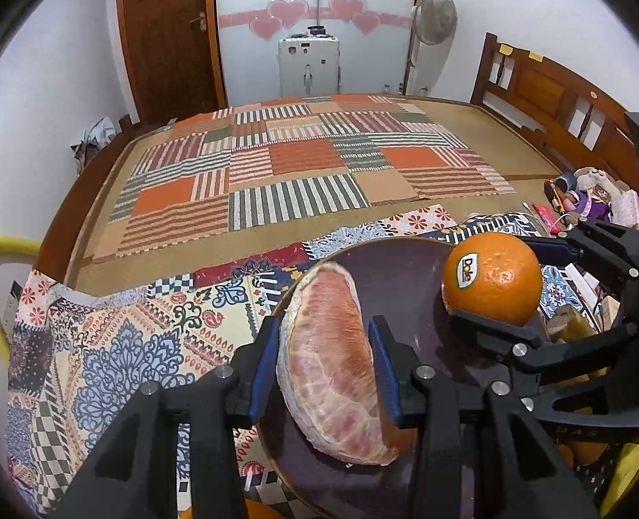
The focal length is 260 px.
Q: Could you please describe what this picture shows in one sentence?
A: A robot or hand-held gripper with dark jaws is positioned around a peeled citrus segment on a dark plate, with an orange beside it and a patchwork-covered bed in the background.
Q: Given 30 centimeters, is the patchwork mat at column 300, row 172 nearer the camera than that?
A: No
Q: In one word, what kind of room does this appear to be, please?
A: Bedroom
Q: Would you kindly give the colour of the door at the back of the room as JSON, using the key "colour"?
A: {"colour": "brown"}
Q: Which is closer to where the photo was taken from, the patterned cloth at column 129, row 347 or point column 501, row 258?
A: Point column 501, row 258
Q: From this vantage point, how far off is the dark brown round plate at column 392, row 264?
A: Around 17.4 centimeters
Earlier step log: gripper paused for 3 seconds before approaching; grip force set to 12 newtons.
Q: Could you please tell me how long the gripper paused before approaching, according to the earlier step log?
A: The gripper paused for 3 seconds before approaching.
